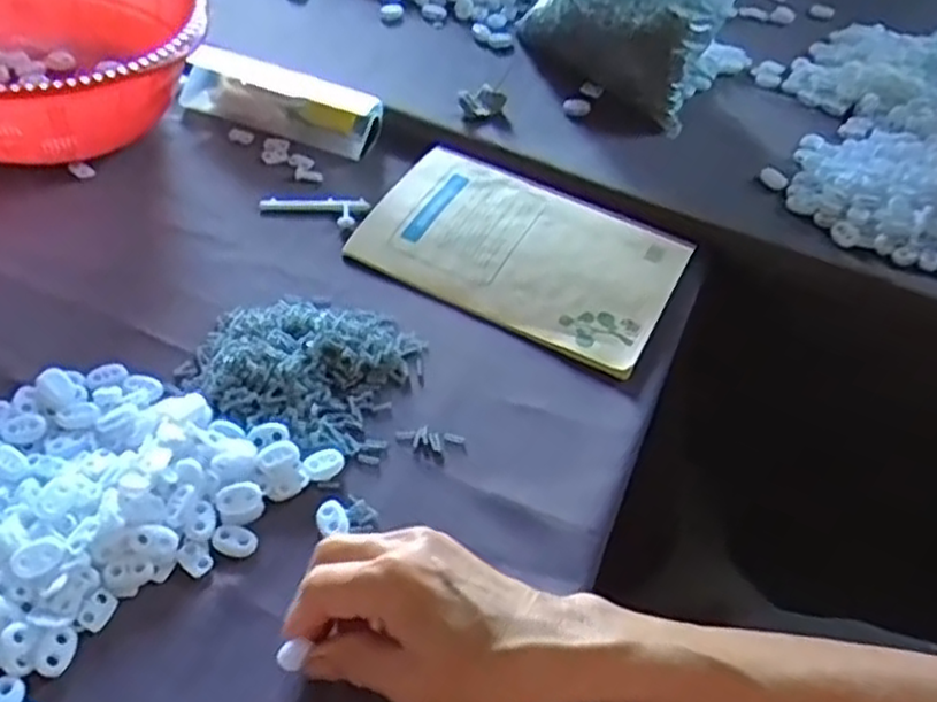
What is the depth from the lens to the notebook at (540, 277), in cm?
57.2
